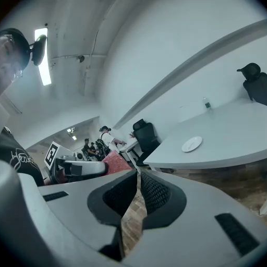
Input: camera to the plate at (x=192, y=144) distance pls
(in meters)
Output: 0.435 meters, roughly.
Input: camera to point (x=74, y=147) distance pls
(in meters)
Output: 4.320 meters, roughly.
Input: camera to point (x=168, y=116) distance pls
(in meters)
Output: 1.295 meters, roughly.
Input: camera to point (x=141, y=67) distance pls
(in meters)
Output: 1.086 meters, roughly.
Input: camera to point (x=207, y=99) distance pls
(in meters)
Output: 0.733 meters, roughly.
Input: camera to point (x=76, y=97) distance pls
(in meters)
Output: 2.377 meters, roughly.
